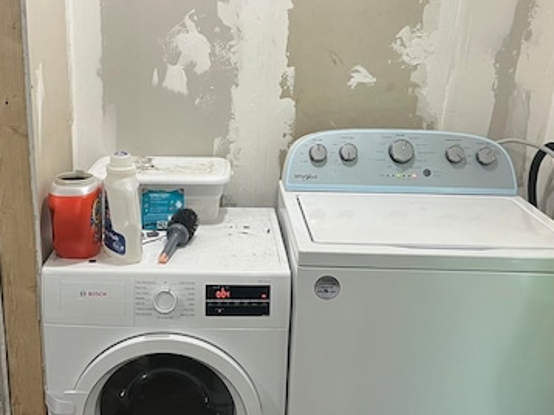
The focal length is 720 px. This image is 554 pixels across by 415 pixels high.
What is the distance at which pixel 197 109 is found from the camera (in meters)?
2.15

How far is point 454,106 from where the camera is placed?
221 centimetres

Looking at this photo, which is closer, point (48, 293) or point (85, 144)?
point (48, 293)

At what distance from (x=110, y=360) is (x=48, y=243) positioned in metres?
0.33

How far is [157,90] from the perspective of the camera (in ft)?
6.99

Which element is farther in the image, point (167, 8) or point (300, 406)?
point (167, 8)

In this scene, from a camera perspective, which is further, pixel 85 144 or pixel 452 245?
pixel 85 144

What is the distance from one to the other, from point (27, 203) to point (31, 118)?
0.20 m

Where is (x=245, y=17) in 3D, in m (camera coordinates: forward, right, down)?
(2.09, -0.09, -0.54)

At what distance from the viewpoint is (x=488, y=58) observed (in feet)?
7.16

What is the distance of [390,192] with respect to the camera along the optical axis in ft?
6.83

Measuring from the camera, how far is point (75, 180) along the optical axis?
1727 millimetres

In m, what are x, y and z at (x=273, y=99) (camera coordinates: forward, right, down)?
(2.17, -0.01, -0.32)

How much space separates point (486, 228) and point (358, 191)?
1.32 feet

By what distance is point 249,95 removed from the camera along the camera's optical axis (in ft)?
7.08

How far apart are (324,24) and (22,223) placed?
104 cm

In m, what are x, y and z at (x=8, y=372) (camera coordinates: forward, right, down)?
(1.72, -0.66, 0.41)

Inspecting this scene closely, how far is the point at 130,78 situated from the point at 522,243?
3.82 ft

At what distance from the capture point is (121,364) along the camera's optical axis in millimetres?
1680

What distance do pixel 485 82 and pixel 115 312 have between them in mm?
1281

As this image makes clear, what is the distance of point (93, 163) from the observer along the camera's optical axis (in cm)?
216
